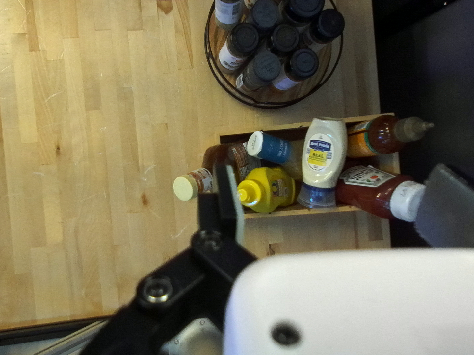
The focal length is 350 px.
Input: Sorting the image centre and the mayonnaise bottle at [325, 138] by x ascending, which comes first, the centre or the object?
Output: the centre
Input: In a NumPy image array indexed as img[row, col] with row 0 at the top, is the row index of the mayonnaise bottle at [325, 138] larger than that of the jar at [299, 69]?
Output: yes
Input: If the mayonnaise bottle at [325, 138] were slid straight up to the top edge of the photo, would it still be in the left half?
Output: no
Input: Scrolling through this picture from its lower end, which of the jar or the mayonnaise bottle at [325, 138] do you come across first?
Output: the mayonnaise bottle
